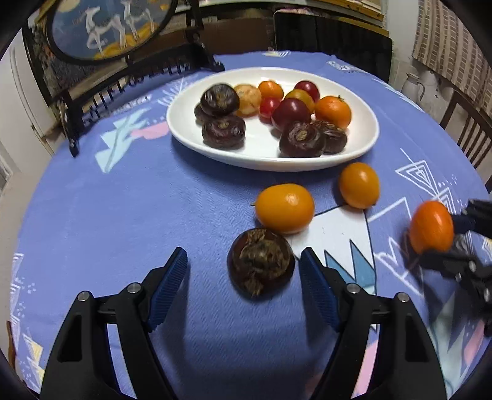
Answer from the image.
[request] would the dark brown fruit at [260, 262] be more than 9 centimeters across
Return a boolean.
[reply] False
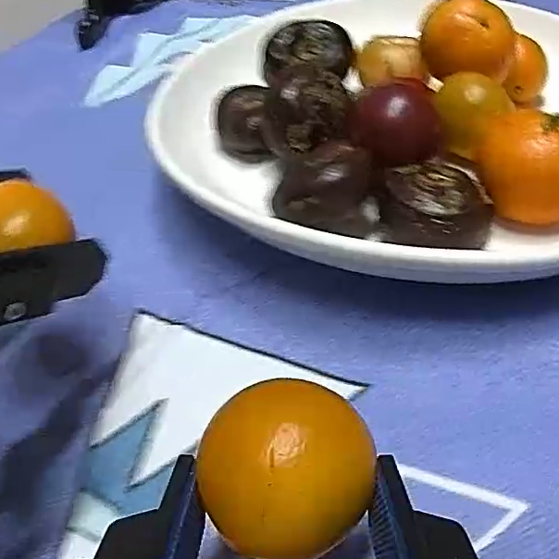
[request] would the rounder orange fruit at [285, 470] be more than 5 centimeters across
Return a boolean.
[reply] False
